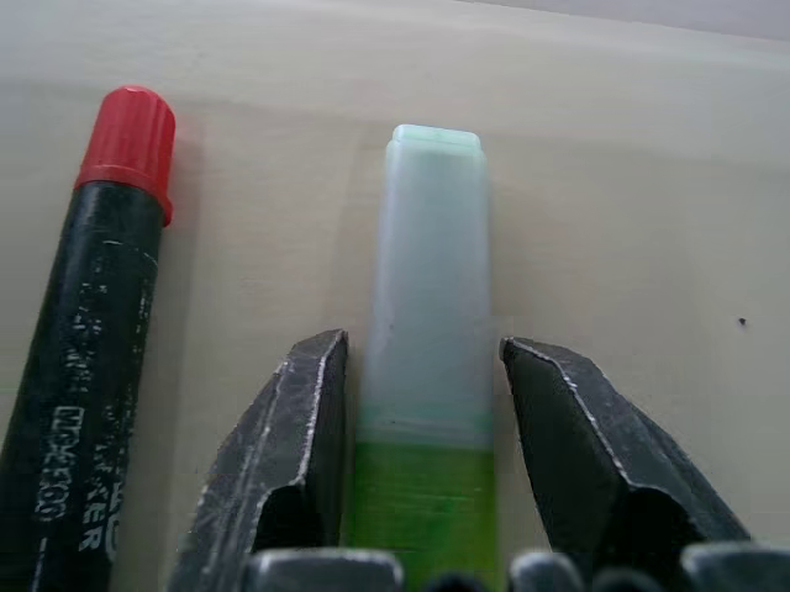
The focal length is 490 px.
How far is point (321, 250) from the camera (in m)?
0.115
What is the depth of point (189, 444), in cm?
9.0
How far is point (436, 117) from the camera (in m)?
0.139
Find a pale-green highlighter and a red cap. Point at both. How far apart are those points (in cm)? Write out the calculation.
Pale-green highlighter: pixel (426, 296), depth ~ 9.7 cm
Red cap: pixel (127, 130), depth ~ 10.6 cm
Difference across the image ~ 7.5 cm
Depth difference = 10.6 - 9.7 = 0.9 cm
Total distance = sqrt(difference across the image**2 + depth difference**2) = sqrt(7.5**2 + 0.9**2) = 7.6 cm
